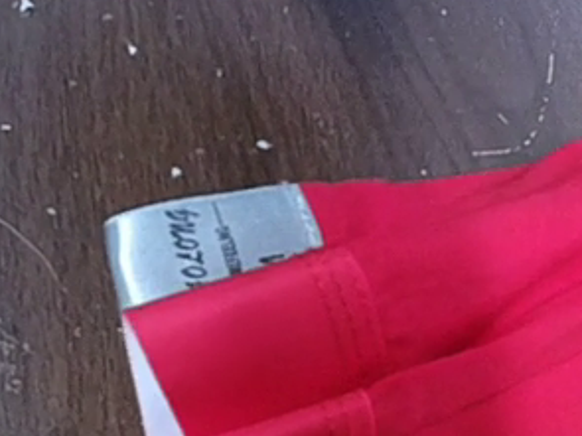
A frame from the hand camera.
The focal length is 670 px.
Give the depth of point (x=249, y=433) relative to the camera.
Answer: Depth: 0.098 m.
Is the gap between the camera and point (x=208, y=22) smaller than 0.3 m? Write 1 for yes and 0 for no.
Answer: 1
